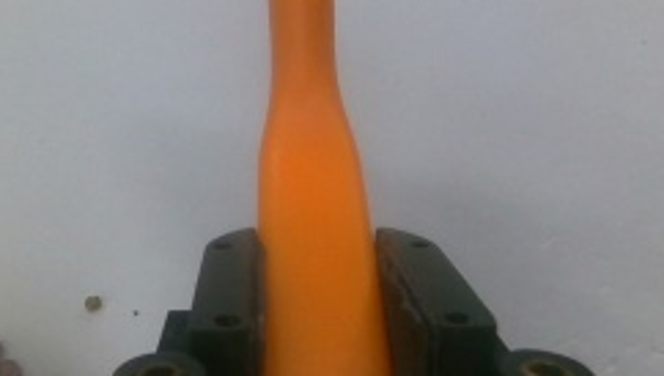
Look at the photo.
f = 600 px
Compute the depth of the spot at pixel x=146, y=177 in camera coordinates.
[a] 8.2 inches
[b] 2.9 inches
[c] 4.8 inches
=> a
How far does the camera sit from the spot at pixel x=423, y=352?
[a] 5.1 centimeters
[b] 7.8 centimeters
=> b
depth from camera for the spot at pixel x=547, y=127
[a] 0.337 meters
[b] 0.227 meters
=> b
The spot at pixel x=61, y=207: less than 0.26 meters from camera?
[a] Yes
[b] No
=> a
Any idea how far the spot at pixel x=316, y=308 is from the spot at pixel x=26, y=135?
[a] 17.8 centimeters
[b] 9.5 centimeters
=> a
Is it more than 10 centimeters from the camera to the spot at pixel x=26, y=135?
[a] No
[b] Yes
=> b
